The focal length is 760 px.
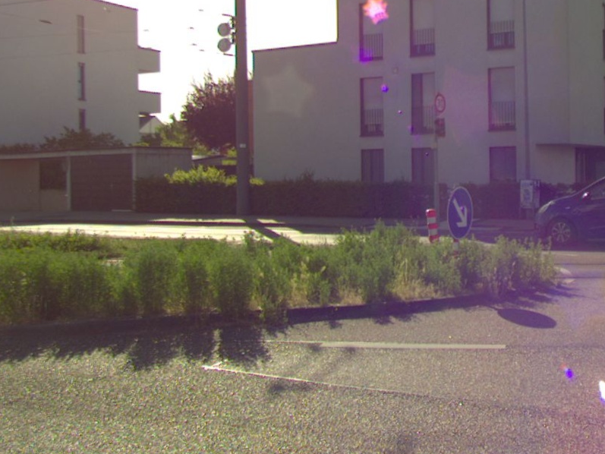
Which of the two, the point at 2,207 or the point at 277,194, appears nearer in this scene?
the point at 277,194

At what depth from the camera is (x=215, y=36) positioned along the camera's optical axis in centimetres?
2821

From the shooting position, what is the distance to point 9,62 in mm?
45337

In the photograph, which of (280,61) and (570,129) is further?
(280,61)

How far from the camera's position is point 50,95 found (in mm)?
47804

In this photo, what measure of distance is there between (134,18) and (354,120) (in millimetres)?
27813

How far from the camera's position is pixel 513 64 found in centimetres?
2622

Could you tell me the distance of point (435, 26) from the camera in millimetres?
27843

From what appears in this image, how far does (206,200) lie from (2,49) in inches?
862

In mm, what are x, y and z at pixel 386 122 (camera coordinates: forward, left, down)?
(29302, -3279, -3958)

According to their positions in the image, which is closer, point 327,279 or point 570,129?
point 327,279

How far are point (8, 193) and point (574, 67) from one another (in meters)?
27.7

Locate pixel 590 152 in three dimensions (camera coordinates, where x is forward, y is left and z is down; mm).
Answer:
(31703, -12621, -3144)

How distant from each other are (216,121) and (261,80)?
234 inches

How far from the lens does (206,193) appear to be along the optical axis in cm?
2950

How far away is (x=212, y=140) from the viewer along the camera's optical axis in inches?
1520

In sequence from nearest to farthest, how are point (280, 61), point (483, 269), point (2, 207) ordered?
1. point (483, 269)
2. point (280, 61)
3. point (2, 207)

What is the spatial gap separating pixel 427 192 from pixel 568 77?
672 centimetres

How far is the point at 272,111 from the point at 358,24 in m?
5.25

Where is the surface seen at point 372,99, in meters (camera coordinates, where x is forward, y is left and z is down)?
(29.83, -2.78, -4.92)

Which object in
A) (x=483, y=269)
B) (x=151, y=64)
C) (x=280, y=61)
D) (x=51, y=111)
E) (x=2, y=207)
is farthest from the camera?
(x=151, y=64)

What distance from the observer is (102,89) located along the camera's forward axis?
50680 mm

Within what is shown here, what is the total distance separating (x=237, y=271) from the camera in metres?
7.10
